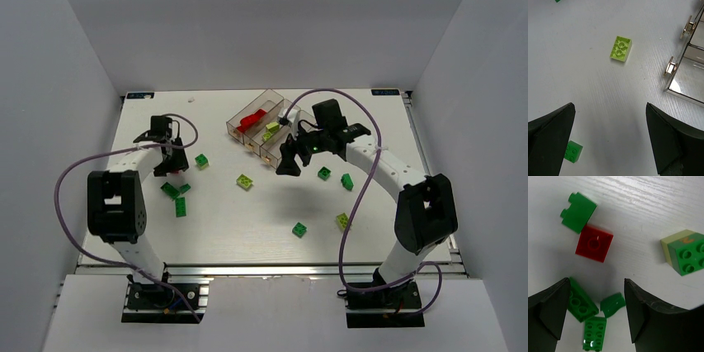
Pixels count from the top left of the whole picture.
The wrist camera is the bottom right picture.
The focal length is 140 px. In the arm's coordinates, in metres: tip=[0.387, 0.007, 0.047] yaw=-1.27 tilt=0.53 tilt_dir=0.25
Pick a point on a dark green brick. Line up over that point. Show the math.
Dark green brick: at (578, 212)
Spot straight below the gripper: (597, 268)
Gap right in the picture ≈ -0.016 m
Gap up in the picture ≈ 0.068 m
Picture right, in the arm's axes = (cos(yaw), sin(yaw)) = (cos(-1.27), sin(-1.27)) = (0.296, -0.955)
Picture up, in the arm's axes = (-sin(yaw), cos(yaw)) = (0.955, 0.296)
Move = gap right × picture right + gap up × picture up = -0.016 × (0.296, -0.955) + 0.068 × (0.955, 0.296) = (0.060, 0.035) m
Target = tip + move = (0.387, 0.007) + (0.060, 0.035) = (0.447, 0.042) m
Distance to move = √(0.060² + 0.035²) = 0.069 m
Lined up to begin with (within 0.02 m)? 0.069 ≥ 0.02, so no
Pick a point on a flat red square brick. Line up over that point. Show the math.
Flat red square brick: at (594, 243)
Spot straight below the gripper: (597, 268)
Gap right in the picture ≈ -0.002 m
Gap up in the picture ≈ 0.037 m
Picture right, in the arm's axes = (cos(yaw), sin(yaw)) = (cos(-1.27), sin(-1.27)) = (0.296, -0.955)
Picture up, in the arm's axes = (-sin(yaw), cos(yaw)) = (0.955, 0.296)
Move = gap right × picture right + gap up × picture up = -0.002 × (0.296, -0.955) + 0.037 × (0.955, 0.296) = (0.035, 0.013) m
Target = tip + move = (0.387, 0.007) + (0.035, 0.013) = (0.422, 0.020) m
Distance to move = √(0.035² + 0.013²) = 0.037 m
Lined up to begin with (within 0.02 m)? 0.037 ≥ 0.02, so no
